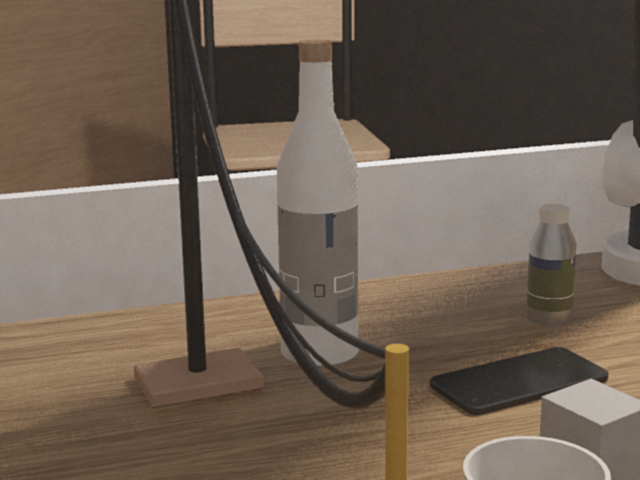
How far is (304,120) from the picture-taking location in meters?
1.021

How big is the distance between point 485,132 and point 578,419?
2885mm

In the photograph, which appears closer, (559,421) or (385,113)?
(559,421)

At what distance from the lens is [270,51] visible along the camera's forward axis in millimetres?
4027

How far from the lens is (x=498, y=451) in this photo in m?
0.733

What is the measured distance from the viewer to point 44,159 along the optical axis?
386.8cm

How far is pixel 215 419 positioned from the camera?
963 millimetres

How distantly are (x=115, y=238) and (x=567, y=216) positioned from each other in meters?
0.510

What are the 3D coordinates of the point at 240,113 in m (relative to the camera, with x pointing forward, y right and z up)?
(4.177, -0.295, 0.470)

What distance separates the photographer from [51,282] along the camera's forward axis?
128.4cm

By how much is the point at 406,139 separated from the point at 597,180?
7.713 feet

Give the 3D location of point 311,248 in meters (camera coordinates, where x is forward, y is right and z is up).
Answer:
(1.034, -0.008, -0.008)

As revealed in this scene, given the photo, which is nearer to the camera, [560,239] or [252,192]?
[560,239]

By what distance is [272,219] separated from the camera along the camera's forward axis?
134.4 cm

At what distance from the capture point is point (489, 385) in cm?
100.1

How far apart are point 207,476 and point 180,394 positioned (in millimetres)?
133

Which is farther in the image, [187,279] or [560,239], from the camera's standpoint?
[560,239]
